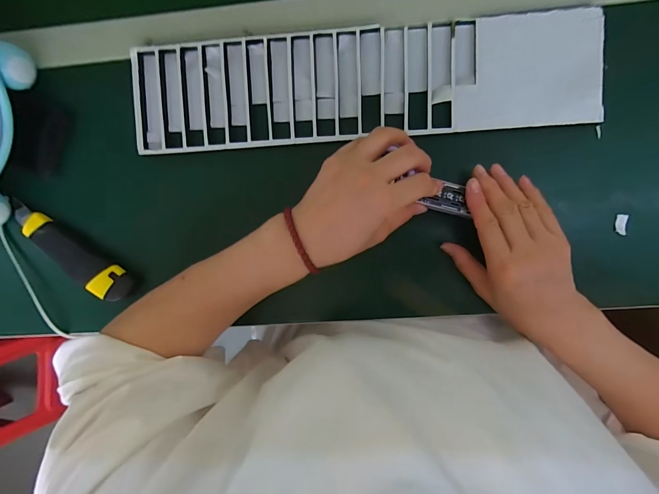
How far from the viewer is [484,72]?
1.140ft

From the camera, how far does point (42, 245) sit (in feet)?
1.393

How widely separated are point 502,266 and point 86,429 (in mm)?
347

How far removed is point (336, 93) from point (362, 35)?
0.202ft

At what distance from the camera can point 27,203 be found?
42.6 centimetres

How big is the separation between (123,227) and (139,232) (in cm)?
1.9

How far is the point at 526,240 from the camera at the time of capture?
0.297 m

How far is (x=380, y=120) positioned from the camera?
1.196 ft

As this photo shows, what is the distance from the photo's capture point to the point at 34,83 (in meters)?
0.408

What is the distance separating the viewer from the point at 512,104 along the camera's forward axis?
34.6 centimetres

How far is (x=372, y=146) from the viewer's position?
300mm

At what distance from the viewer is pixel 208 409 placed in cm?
30.4

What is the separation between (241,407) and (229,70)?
333 millimetres

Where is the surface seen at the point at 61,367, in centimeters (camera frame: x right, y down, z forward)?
(-22.9, 10.3, 31.9)

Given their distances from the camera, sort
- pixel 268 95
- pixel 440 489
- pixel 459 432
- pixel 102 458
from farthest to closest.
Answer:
pixel 268 95
pixel 102 458
pixel 459 432
pixel 440 489

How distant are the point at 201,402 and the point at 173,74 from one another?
331mm

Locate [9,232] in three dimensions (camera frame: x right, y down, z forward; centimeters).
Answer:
(-35.9, -1.6, 42.8)

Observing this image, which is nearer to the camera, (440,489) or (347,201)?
(440,489)

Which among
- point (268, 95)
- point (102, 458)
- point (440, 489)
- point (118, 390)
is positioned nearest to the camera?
point (440, 489)

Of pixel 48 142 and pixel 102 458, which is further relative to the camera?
pixel 48 142

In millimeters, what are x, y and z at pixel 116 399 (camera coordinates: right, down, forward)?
(-158, 114, 274)

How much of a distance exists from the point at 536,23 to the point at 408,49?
0.403ft

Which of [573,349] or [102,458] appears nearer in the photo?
[102,458]
